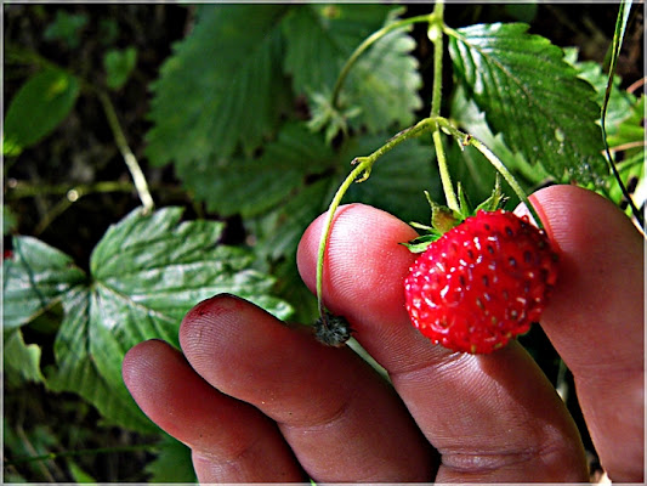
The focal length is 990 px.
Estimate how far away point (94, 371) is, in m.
0.172
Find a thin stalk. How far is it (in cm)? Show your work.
Location: (344, 188)
Edges: (319, 315), (426, 118)
Apparent span = √((426 − 319)² + (315 − 118)²) = 224 px
True span ≈ 2.8 cm
Distance from the camera = focal length × true span / apparent span = 990 × 2.8 / 224 = 12.4 cm
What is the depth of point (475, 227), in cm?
11.7
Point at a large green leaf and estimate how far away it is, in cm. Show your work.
Location: (128, 298)
Edges: (13, 327), (242, 249)
Apparent span = √((242 − 13)² + (327 − 249)²) = 242 px
True span ≈ 4.1 cm
Distance from the camera = focal length × true span / apparent span = 990 × 4.1 / 242 = 16.8 cm
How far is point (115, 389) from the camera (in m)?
0.171
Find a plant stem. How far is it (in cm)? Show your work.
Location: (126, 153)
Edges: (100, 90), (151, 210)
Apparent span = √((151 − 100)² + (210 − 90)²) = 130 px
True span ≈ 2.8 cm
Distance from the camera = focal length × true span / apparent span = 990 × 2.8 / 130 = 21.3 cm
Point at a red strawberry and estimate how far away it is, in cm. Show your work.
Location: (481, 282)
Edges: (418, 327), (545, 236)
Apparent span = √((545 − 418)² + (327 − 236)²) = 156 px
True span ≈ 1.8 cm
Distance from the camera = focal length × true span / apparent span = 990 × 1.8 / 156 = 11.4 cm
